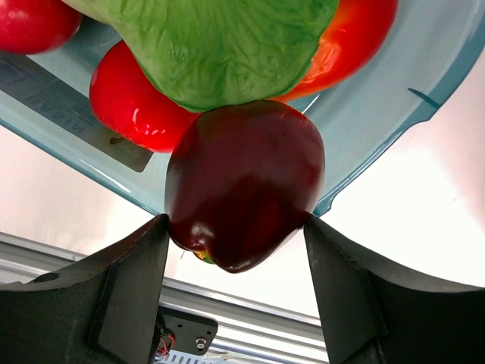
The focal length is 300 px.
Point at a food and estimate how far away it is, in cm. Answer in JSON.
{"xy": [245, 174], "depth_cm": 11.7}
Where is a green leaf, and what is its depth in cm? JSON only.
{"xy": [211, 53], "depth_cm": 14.8}
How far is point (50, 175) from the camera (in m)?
0.291
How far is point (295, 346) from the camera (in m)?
0.100
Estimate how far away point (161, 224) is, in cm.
12.2
